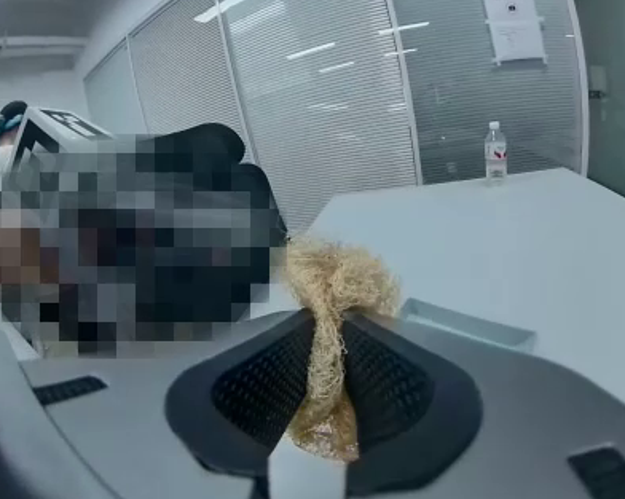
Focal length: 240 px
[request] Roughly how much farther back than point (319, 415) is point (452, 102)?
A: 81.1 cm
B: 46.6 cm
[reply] A
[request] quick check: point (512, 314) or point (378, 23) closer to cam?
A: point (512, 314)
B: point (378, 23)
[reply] A
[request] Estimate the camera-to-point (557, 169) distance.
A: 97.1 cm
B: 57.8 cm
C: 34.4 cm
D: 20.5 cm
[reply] B
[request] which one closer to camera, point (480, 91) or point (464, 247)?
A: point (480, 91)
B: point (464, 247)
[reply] B
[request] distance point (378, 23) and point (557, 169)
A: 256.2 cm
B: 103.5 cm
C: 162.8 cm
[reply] B
